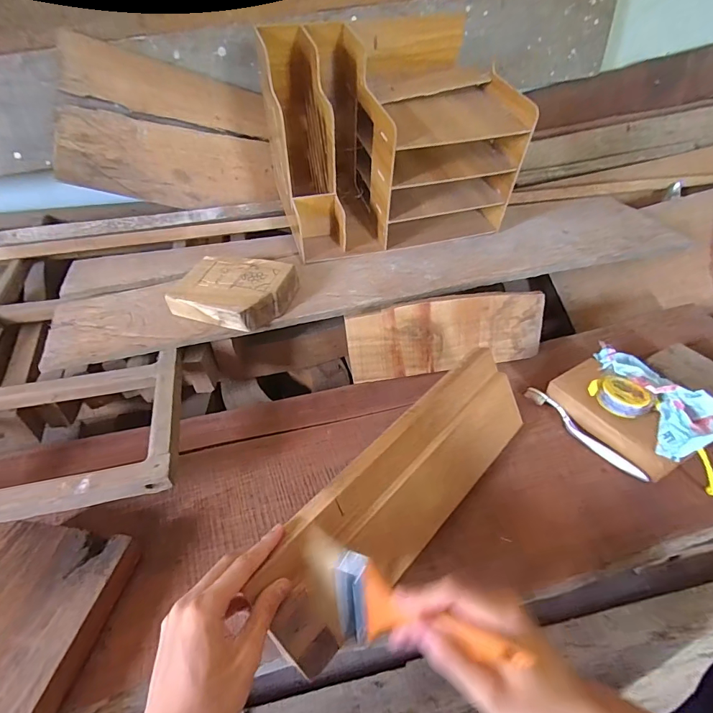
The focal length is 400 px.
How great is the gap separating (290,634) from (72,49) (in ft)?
3.15

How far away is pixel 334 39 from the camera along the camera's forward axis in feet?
2.23

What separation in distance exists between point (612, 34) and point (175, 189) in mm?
1041

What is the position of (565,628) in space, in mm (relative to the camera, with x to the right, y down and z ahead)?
(229, 299, 451)

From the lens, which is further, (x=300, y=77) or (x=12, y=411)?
(x=300, y=77)

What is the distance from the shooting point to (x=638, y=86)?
1.02m

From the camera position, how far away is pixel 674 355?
62.3 centimetres

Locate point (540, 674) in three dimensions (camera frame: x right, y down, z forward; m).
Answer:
(0.129, 0.223, 0.288)

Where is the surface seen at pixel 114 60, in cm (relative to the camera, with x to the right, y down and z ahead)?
(-44.3, -54.3, 72.1)

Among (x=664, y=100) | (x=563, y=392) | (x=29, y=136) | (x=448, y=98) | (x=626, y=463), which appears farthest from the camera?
(x=664, y=100)

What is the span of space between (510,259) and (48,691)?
795 millimetres

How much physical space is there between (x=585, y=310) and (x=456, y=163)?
1.282ft

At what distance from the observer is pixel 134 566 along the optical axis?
0.45 metres

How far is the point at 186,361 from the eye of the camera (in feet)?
2.01

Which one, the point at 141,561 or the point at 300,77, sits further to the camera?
the point at 300,77

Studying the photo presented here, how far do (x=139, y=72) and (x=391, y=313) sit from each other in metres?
0.66

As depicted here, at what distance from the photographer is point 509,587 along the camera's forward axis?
44.0cm

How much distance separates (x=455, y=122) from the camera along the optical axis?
24.88 inches

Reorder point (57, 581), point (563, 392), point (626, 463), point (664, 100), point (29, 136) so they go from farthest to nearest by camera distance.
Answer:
point (664, 100) > point (29, 136) > point (563, 392) > point (626, 463) > point (57, 581)

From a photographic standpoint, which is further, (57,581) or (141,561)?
(141,561)

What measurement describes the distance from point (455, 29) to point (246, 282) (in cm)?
61.3

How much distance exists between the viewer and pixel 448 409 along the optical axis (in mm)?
487

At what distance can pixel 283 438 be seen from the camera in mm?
588
